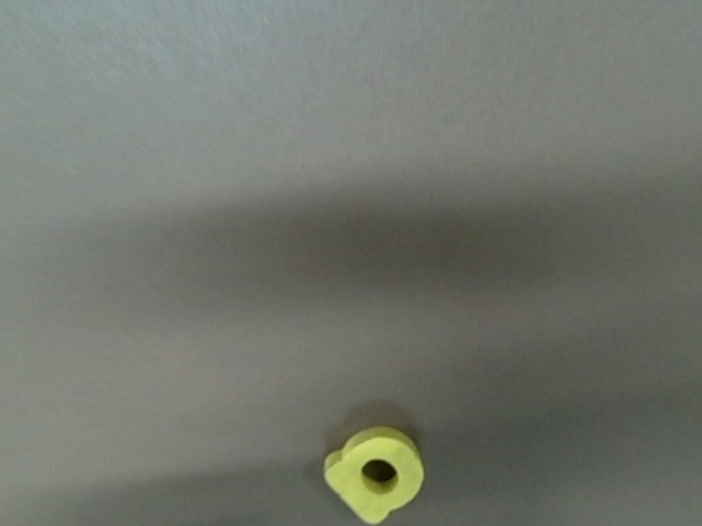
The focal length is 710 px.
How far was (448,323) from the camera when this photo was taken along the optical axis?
0.198 metres

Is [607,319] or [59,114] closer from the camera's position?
[59,114]

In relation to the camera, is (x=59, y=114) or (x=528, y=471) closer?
(x=59, y=114)

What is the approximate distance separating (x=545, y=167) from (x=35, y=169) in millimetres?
132

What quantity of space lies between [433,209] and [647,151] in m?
0.059

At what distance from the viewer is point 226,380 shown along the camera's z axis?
196 millimetres

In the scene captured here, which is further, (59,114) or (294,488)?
(294,488)

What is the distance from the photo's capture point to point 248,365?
0.196 meters

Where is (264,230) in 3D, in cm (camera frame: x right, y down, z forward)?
(-2.3, -0.8, 18.8)

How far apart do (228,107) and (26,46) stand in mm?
51

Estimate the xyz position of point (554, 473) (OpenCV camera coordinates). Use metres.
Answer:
(0.061, 0.063, 0.210)

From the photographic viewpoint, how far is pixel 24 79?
0.176m

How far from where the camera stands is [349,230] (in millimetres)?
190

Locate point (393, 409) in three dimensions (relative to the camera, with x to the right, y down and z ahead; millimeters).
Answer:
(12, 42, 202)

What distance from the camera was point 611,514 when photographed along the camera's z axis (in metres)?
0.215

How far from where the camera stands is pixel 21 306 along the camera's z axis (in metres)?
0.188

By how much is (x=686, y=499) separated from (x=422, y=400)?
0.091m

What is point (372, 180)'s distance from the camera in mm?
188

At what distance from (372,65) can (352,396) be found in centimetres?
8.9

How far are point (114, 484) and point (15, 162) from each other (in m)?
0.094

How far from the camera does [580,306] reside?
0.655 feet
